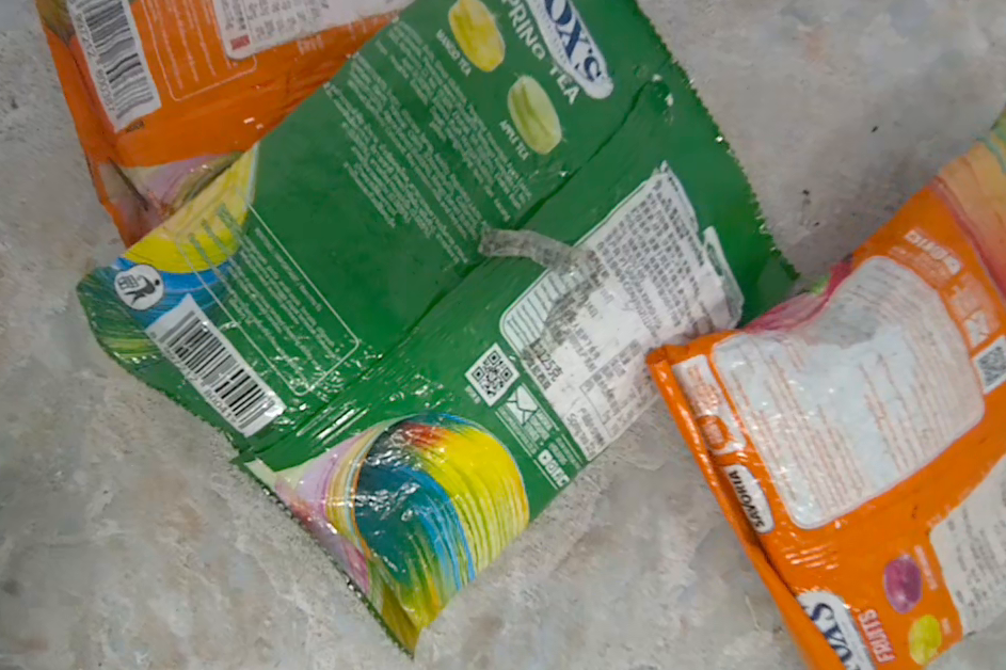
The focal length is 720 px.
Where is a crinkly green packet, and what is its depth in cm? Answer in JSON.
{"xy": [405, 298], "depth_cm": 18.4}
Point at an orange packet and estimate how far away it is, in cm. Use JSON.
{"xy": [917, 427], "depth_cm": 20.0}
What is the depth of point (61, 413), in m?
0.219
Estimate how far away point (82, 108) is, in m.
0.195
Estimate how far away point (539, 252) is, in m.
0.190
